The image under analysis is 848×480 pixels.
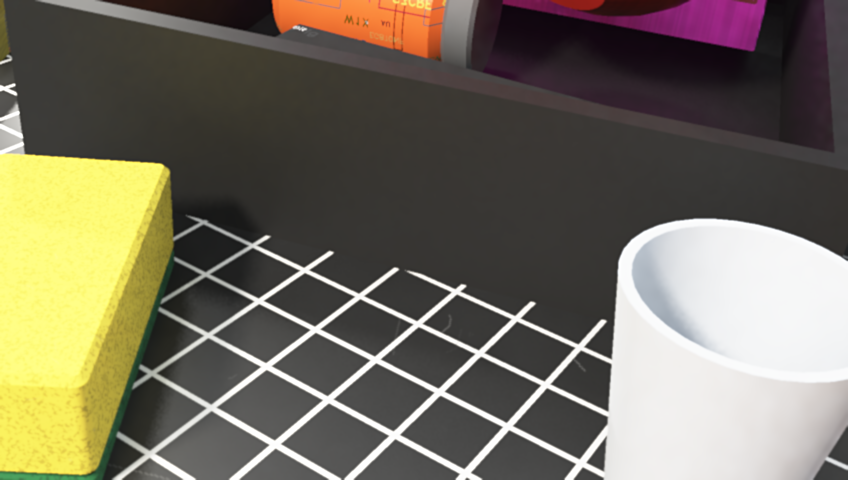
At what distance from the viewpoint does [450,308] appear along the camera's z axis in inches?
14.07

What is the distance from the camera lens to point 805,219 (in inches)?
12.53

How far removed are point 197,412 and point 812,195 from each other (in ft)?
0.647

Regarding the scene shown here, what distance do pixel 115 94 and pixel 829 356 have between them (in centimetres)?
25.8

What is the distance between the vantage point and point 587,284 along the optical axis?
35.4 cm

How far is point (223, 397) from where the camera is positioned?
0.309m

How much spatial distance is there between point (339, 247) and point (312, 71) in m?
0.069

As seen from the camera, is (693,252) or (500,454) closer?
(693,252)

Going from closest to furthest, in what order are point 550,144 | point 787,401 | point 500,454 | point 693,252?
point 787,401, point 693,252, point 500,454, point 550,144

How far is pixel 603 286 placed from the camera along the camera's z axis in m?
0.352

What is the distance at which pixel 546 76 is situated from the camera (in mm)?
531

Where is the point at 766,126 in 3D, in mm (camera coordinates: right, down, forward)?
(168, -56, 502)

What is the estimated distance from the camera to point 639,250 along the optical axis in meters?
0.257

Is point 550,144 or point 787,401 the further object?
point 550,144

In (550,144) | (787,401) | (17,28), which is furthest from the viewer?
(17,28)

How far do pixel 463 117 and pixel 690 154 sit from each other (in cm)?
7.4

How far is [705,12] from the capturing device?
536 millimetres

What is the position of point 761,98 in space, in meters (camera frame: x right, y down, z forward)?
(0.175, -0.073, 0.531)

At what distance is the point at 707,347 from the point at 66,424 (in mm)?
172

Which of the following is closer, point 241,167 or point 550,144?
point 550,144

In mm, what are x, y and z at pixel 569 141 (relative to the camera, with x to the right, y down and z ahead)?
(47, -32, 329)

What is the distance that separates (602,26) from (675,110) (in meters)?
0.113

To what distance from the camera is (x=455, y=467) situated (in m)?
0.293
